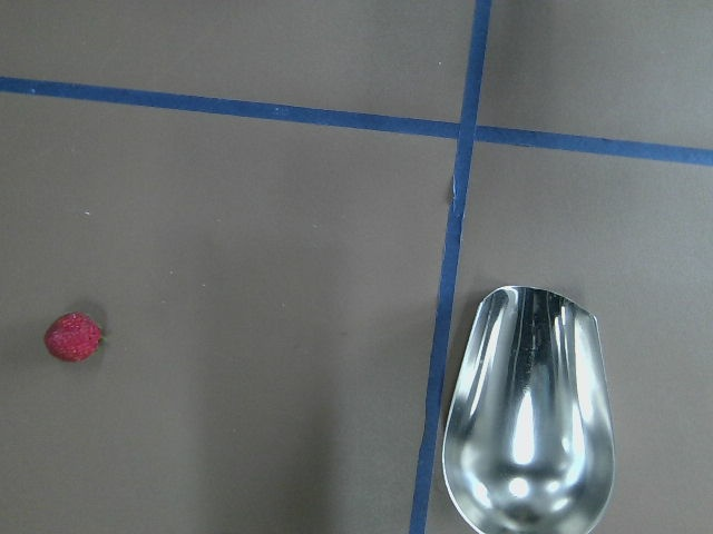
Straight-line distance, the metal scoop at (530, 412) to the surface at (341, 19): 0.272 meters.
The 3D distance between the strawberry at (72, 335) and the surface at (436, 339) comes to 0.227 meters.
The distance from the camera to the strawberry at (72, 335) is 0.318 meters.
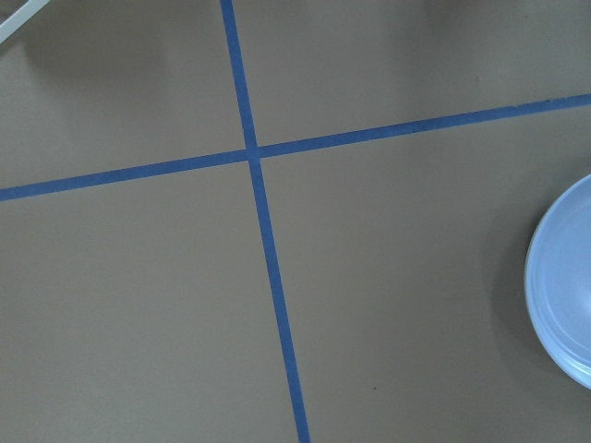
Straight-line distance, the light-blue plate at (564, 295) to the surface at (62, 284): 0.436 meters.
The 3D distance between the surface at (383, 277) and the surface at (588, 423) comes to 0.218 meters.
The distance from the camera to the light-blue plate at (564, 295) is 0.370 meters.
